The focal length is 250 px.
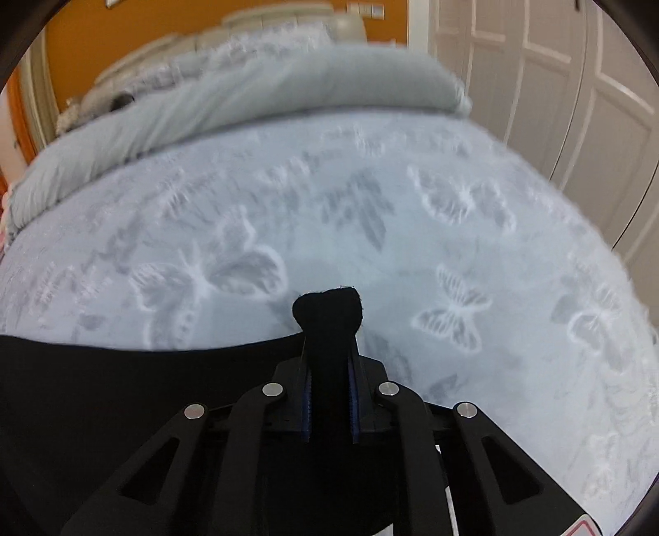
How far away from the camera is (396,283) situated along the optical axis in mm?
184

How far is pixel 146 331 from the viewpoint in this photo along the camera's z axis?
16.6cm

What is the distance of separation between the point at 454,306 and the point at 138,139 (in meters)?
0.69

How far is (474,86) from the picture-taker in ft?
3.12

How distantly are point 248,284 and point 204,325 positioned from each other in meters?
0.05

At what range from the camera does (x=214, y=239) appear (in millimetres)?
225

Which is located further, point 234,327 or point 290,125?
point 290,125

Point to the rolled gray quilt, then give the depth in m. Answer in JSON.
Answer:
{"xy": [255, 95], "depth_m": 0.404}

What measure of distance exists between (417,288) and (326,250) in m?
0.08

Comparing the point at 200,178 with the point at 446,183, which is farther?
the point at 200,178

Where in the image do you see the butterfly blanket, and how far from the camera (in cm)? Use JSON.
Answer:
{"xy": [412, 248], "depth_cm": 20.4}

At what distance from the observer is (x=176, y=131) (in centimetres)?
42.2

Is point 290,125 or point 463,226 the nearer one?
point 463,226

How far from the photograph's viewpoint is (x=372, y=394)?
0.261ft

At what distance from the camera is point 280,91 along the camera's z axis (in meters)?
0.40

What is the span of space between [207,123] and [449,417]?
1.964 ft

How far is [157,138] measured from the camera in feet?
1.38

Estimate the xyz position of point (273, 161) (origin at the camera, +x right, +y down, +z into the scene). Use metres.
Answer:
(-0.077, -0.156, 0.315)

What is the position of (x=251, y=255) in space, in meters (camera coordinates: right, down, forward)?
(-0.067, -0.018, 0.208)
